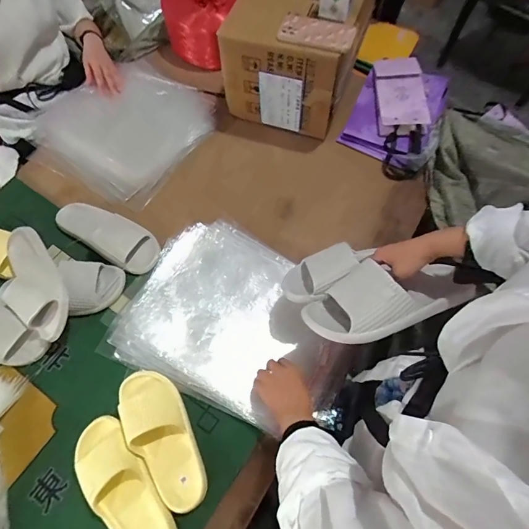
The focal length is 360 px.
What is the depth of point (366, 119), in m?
0.925
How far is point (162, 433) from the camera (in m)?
0.628
